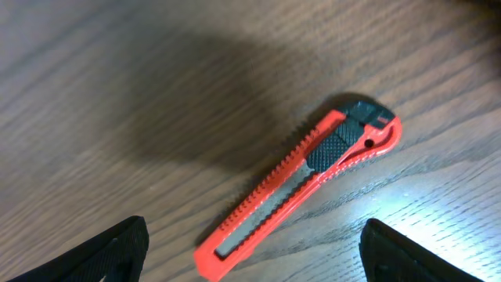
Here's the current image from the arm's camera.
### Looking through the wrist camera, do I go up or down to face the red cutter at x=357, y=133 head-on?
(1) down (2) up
2

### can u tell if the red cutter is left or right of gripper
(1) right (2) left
1

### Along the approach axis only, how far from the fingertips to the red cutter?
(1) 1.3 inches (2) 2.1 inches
2

